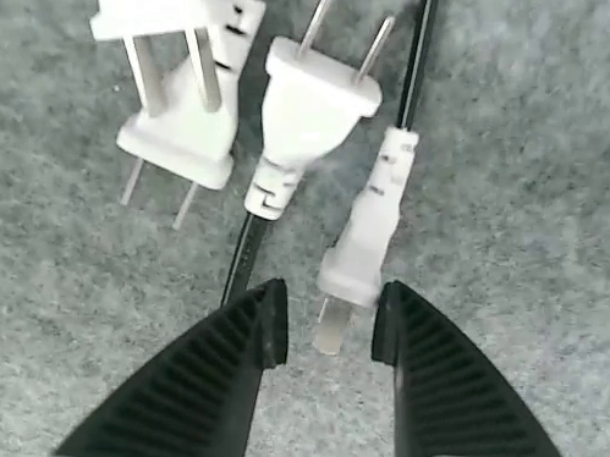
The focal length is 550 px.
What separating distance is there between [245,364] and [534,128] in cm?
8.4

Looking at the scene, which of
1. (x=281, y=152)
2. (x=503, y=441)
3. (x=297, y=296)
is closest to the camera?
(x=503, y=441)

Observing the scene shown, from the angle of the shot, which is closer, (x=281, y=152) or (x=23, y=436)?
(x=281, y=152)

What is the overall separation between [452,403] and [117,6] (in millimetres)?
89

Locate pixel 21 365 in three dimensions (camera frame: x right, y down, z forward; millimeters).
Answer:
(-79, 38, 160)

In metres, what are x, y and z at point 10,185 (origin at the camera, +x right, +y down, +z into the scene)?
(-0.070, -0.010, 0.135)

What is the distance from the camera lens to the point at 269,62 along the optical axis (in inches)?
4.40

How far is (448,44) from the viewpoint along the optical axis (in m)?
0.119

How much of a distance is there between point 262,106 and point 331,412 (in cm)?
9.5

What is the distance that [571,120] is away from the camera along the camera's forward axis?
125 mm

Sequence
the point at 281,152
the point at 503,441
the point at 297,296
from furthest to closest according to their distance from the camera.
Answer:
the point at 297,296
the point at 281,152
the point at 503,441

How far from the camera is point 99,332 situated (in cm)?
15.4

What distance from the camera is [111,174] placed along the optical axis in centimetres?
13.3

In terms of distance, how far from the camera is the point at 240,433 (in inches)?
3.87

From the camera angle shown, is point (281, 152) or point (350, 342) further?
point (350, 342)

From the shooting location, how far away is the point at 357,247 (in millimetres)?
124

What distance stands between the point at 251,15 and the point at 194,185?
4.4 cm

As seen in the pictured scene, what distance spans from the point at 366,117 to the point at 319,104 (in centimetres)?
1.7

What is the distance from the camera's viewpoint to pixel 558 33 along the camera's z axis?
11.7cm

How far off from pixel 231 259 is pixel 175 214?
0.72 inches

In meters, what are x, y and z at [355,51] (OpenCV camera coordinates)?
(0.011, -0.039, 0.120)

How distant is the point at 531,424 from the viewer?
0.086 meters
